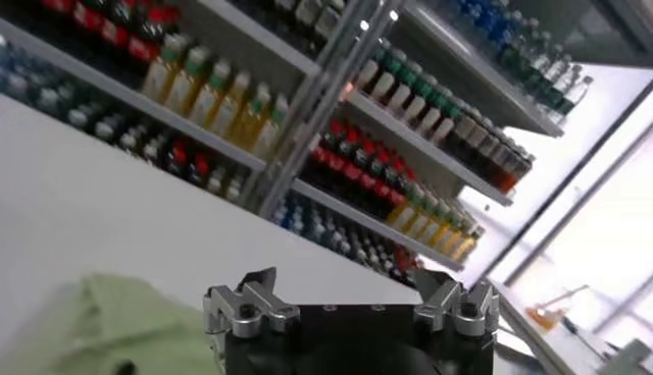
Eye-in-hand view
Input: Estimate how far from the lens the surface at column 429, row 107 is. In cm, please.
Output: Approximately 123.3 cm
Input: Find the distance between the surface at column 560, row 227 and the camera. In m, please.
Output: Approximately 2.445 m
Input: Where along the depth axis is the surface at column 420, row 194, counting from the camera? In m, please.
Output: Approximately 1.319 m
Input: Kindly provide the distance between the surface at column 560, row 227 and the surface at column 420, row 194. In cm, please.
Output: Approximately 177.2 cm
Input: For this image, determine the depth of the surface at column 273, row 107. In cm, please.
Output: Approximately 110.2 cm
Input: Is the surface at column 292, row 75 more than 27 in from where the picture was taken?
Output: Yes
